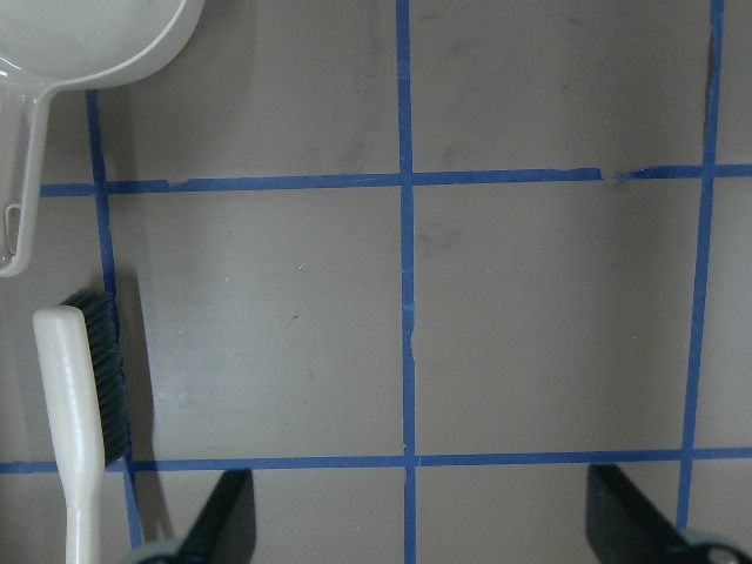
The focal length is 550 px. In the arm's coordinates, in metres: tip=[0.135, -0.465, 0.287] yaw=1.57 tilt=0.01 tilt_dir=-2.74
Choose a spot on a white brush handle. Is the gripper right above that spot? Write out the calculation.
White brush handle: at (68, 382)
Spot straight below the gripper: (397, 320)
Offset right in the image ~ -0.242 m
Offset up in the image ~ -0.030 m
Image right, in the arm's axes = (cos(yaw), sin(yaw)) = (cos(1.57), sin(1.57)) = (0.001, 1.000)
Image up, in the arm's axes = (-sin(yaw), cos(yaw)) = (-1.000, 0.001)
Move = offset right * image right + offset up * image up = -0.242 * (0.001, 1.000) + (-0.030) * (-1.000, 0.001) = (0.030, -0.242) m
Goal = tip + move = (0.135, -0.465) + (0.030, -0.242) = (0.165, -0.707) m
Distance to move = sqrt(0.030**2 + (-0.242)**2) = 0.244 m
Lined up (within 0.02 m)? 0.244 >= 0.02, so no
